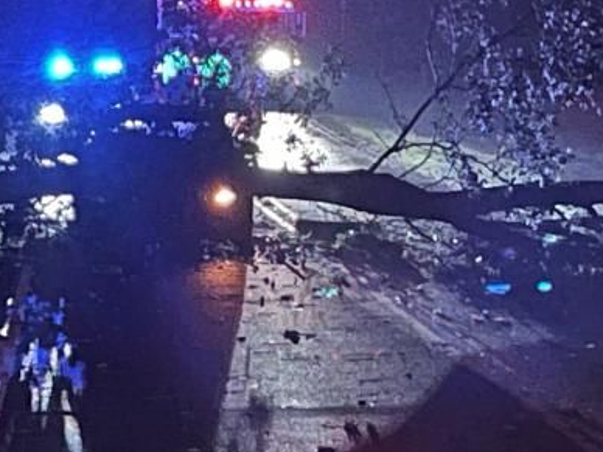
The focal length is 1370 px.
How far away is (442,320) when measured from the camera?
10.7m

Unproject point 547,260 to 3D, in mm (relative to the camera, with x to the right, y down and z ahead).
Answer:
(2192, 304, 12184)

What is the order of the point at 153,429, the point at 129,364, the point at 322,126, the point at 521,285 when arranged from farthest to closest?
the point at 322,126 > the point at 521,285 > the point at 129,364 > the point at 153,429

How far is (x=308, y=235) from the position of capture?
14.4m

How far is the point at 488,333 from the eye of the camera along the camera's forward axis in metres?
10.2

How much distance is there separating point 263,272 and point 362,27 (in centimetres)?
3346

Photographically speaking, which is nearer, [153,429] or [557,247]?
[153,429]

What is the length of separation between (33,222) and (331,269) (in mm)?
2947

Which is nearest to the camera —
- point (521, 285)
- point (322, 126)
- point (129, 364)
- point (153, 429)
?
point (153, 429)

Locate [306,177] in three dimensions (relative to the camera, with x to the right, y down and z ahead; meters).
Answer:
(0.05, -0.44, 12.45)

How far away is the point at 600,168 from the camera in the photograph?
2064 centimetres

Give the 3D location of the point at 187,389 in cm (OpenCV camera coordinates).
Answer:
(-70, 101, 848)

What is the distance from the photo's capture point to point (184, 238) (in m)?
13.3

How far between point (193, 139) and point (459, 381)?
4952mm

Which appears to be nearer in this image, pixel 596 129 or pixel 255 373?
pixel 255 373

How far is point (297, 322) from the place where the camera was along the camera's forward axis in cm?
1045

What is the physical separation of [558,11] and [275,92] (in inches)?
113

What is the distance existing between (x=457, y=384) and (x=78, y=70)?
17.6 feet

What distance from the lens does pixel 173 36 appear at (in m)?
12.8

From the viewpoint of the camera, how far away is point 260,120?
13.2m

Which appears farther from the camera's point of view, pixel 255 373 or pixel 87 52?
pixel 87 52

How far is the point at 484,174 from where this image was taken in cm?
1723

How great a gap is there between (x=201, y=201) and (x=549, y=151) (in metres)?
3.37
